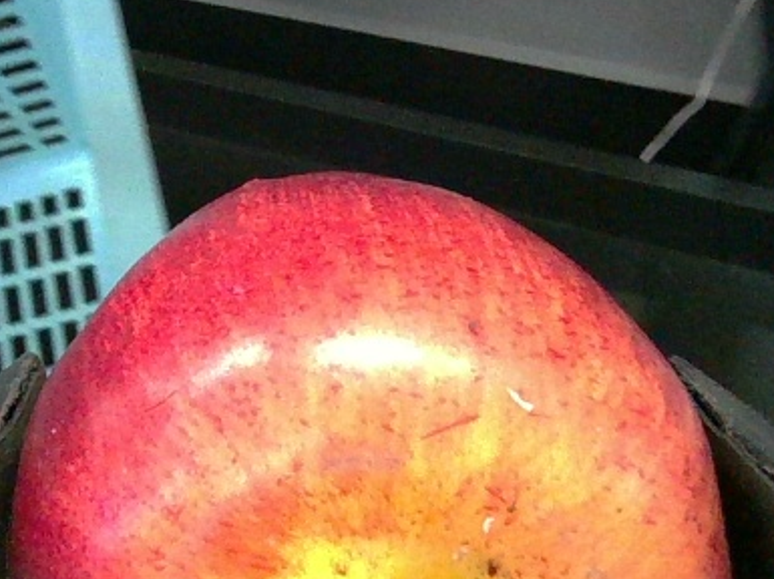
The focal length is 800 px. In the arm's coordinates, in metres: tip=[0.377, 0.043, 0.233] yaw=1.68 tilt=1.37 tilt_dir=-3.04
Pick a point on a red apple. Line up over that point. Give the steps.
Red apple: at (366, 382)
Spot straight below the gripper: (348, 387)
Offset right in the picture ≈ -0.002 m
Offset up in the picture ≈ -0.020 m
Picture right, in the arm's axes = (cos(yaw), sin(yaw)) = (cos(1.68), sin(1.68)) = (-0.109, 0.994)
Picture up, in the arm's axes = (-sin(yaw), cos(yaw)) = (-0.994, -0.109)
Move = offset right × picture right + offset up × picture up = -0.002 × (-0.109, 0.994) + (-0.020) × (-0.994, -0.109) = (0.020, 0.000) m
Target = tip + move = (0.377, 0.043) + (0.020, 0.000) = (0.397, 0.043) m
Distance to move = √(0.020² + 0.000²) = 0.02000 m
Lined up before the move (within 0.02 m)? 0.02000 ≥ 0.02, so no
